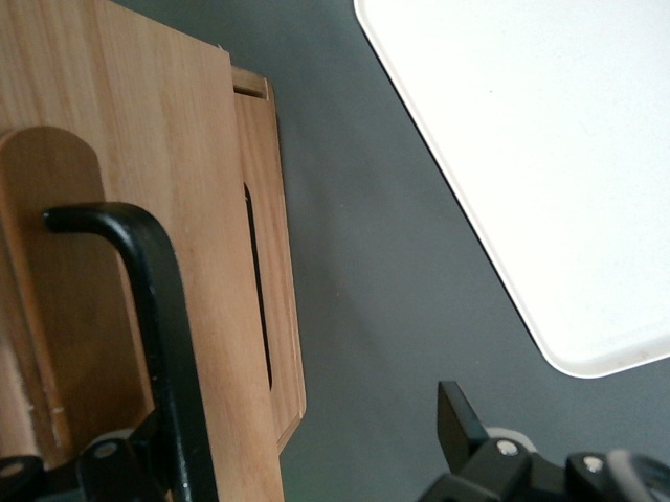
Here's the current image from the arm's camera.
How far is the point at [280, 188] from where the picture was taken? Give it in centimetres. Its depth is about 38.2cm.
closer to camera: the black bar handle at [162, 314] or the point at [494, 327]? The nearer one is the black bar handle at [162, 314].
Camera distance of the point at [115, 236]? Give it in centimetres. About 10.9cm from the camera.
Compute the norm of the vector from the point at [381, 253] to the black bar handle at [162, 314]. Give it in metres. Just about 0.278m.
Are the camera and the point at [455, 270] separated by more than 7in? Yes
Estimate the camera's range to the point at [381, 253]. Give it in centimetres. It's 37.4cm away.
